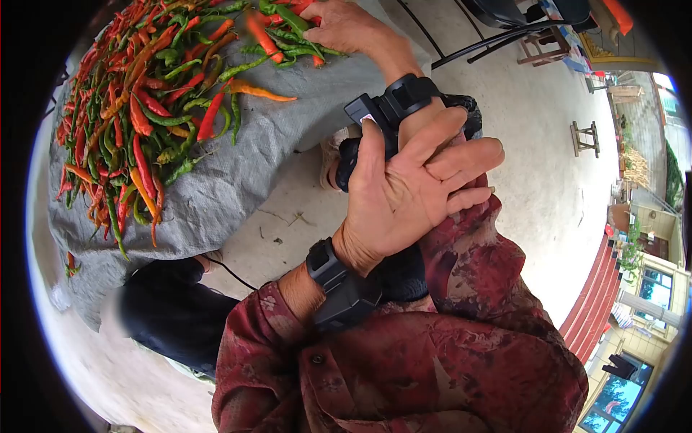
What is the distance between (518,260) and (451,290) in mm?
71

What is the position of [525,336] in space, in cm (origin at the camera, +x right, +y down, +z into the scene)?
(12.0, 8.5, 11.5)

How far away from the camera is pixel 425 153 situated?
161 mm

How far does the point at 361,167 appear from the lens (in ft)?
0.556

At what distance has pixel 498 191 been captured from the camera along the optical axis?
95.4cm

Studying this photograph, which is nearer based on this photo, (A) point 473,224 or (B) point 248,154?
(A) point 473,224

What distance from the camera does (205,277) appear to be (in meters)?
0.564

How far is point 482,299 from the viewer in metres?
0.160

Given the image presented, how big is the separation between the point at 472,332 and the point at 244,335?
224 mm

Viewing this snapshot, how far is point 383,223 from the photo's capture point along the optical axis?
18.6cm

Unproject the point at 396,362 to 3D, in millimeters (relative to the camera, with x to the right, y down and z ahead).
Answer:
(33, 139, 185)

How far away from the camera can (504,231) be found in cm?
102.2

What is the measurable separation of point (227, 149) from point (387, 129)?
0.193 meters

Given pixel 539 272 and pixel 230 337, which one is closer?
pixel 230 337

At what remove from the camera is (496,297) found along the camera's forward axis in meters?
0.152

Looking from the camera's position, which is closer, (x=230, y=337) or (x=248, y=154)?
(x=230, y=337)

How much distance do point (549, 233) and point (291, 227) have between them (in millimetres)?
1796

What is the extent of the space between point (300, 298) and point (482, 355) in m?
0.176

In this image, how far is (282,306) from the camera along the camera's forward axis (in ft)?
0.669

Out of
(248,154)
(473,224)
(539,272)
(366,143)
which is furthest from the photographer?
(539,272)

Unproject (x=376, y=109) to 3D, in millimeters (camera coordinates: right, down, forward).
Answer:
(13, -115, 207)

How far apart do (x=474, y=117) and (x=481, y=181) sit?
0.644m

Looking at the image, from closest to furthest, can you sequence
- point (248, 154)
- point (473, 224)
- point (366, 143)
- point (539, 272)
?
point (366, 143)
point (473, 224)
point (248, 154)
point (539, 272)
